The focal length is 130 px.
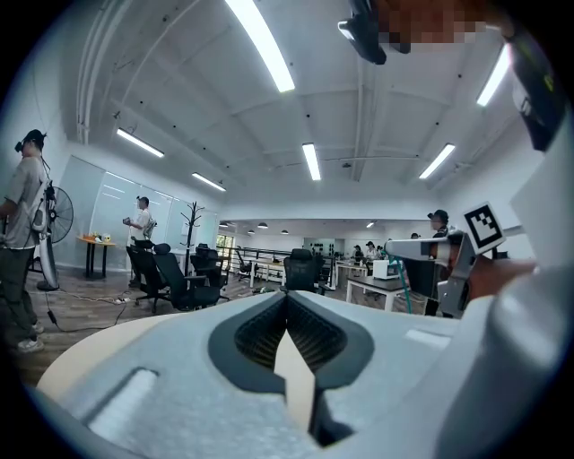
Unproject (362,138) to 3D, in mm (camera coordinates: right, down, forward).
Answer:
(1650, -1935, 2419)

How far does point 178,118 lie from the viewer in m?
2.106

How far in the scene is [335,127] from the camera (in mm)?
2372

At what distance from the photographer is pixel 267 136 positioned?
2.908 meters

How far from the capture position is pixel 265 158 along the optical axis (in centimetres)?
368.7

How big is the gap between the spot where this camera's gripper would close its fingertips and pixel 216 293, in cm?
189.4

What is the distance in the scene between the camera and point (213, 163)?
3728 millimetres

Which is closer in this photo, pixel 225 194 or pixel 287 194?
pixel 287 194

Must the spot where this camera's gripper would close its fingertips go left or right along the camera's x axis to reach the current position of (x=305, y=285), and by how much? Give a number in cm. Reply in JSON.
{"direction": "right", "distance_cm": 25.5}

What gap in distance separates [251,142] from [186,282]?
131.90 inches

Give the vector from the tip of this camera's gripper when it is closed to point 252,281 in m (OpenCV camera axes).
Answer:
(-0.916, 1.395, 3.251)

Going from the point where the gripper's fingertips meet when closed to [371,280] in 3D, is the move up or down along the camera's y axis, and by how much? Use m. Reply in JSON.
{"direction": "down", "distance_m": 0.697}

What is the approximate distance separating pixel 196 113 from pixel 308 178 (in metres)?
3.687

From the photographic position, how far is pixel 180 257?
8.702 feet

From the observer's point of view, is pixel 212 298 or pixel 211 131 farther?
pixel 211 131

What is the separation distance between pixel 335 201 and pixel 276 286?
3.123 m

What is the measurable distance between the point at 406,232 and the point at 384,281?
4379mm

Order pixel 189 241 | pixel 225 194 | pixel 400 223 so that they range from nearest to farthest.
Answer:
pixel 189 241, pixel 400 223, pixel 225 194

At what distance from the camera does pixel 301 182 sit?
14.838 feet

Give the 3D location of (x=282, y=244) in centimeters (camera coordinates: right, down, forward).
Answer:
(-15.7, 66.8, 518.6)

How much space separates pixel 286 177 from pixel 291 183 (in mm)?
281

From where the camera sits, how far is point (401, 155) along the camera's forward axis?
8.334 ft

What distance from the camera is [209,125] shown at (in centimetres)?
245.7

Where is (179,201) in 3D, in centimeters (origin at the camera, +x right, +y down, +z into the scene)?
(-349.1, -84.2, 370.7)

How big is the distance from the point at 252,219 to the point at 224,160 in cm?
222.3

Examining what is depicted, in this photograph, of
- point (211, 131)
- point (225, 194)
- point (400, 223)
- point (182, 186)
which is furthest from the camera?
point (225, 194)

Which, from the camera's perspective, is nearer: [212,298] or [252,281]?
[212,298]
